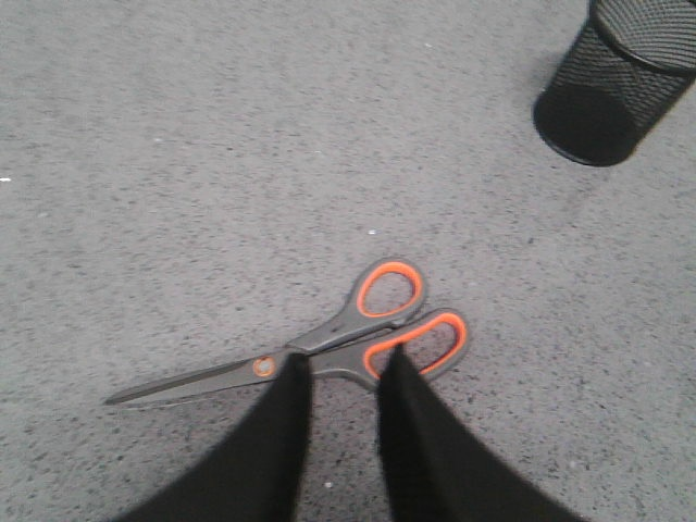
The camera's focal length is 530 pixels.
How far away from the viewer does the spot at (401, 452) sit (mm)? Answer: About 105 millimeters.
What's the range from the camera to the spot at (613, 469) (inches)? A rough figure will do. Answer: I'd estimate 12 inches.
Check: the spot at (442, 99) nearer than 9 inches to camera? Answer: no
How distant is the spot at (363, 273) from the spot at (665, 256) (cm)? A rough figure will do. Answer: Straight line: 21 centimeters.
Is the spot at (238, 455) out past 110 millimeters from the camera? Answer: no
